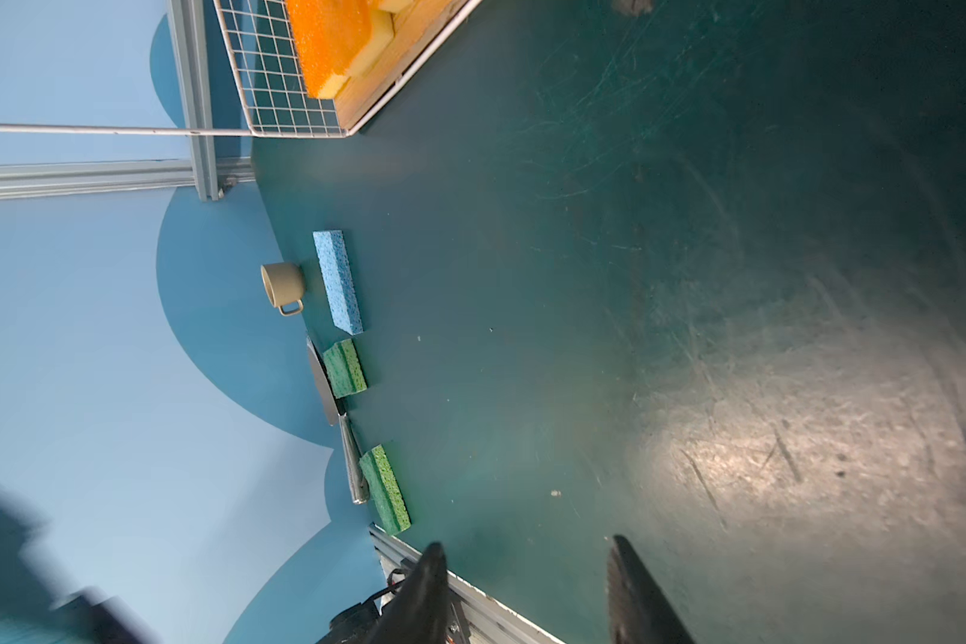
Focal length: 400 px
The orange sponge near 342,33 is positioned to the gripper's left.
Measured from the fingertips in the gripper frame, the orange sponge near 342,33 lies 12.1 cm left, 13.8 cm up and 26.5 cm forward.
